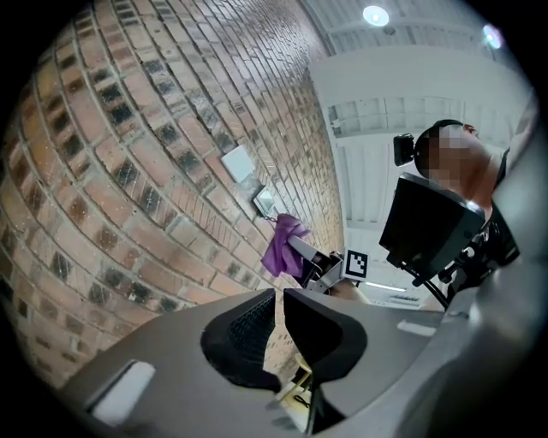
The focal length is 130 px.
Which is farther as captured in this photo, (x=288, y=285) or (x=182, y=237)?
(x=288, y=285)

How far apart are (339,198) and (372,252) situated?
1900mm

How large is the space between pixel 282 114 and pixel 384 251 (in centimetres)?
302.6

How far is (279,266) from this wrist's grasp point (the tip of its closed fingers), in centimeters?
18.5

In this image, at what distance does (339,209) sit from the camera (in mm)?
1492

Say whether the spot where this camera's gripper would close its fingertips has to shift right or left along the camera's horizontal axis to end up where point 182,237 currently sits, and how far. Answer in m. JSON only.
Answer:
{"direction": "left", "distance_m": 0.232}

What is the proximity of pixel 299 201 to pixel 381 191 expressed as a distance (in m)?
1.580

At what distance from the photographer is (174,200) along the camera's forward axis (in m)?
0.250

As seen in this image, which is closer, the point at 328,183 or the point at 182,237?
the point at 182,237

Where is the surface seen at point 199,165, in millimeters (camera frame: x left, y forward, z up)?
(192, 284, 135)

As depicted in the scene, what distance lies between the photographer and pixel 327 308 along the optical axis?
6.7 centimetres

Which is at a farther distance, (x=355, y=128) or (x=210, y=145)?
(x=355, y=128)

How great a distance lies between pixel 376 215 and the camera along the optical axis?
5.861ft

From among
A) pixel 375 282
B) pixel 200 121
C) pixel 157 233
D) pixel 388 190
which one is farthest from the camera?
pixel 375 282

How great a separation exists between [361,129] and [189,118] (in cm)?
165.3

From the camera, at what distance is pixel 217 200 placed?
1.107ft

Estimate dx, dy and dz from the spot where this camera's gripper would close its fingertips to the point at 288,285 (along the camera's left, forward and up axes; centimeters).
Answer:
(-6.7, 57.0, -32.2)

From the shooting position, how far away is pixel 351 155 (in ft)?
4.533

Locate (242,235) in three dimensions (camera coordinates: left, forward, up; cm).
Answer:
(10.8, 41.4, -5.5)

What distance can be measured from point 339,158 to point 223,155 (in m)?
1.636

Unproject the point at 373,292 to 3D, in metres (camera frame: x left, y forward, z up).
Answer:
(-2.890, 2.971, -2.164)

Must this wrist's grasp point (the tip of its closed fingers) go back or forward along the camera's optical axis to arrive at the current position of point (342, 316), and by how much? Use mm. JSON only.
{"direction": "back", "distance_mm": 54}

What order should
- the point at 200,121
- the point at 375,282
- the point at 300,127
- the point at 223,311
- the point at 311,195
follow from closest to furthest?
the point at 223,311, the point at 200,121, the point at 300,127, the point at 311,195, the point at 375,282

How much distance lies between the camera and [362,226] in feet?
6.604

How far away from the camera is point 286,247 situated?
300 millimetres

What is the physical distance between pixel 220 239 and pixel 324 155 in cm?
99.4

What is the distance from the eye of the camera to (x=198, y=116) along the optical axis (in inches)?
10.00
